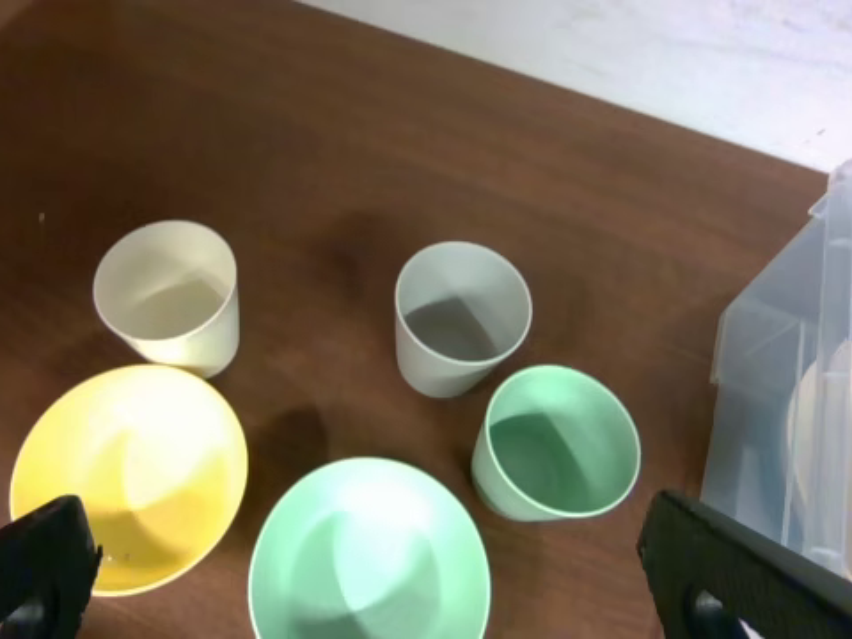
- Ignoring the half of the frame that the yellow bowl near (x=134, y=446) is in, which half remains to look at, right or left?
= right
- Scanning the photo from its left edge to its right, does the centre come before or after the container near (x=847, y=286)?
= before
